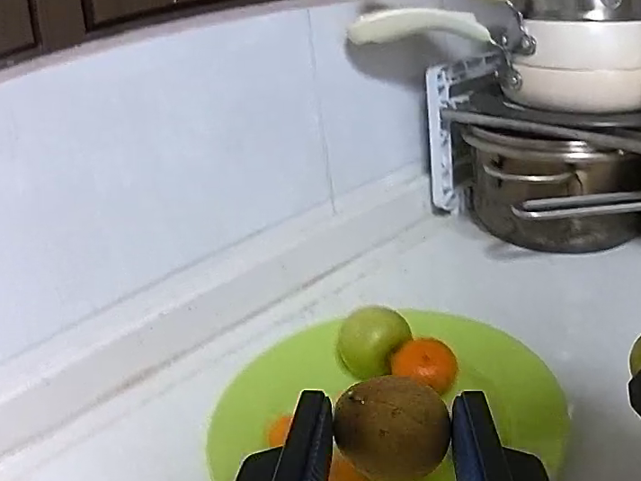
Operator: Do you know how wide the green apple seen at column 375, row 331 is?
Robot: Just about 0.040m.
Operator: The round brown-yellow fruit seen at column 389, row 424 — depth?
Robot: I'd say 0.116m.
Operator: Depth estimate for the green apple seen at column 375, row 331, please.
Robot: That's 0.366m.
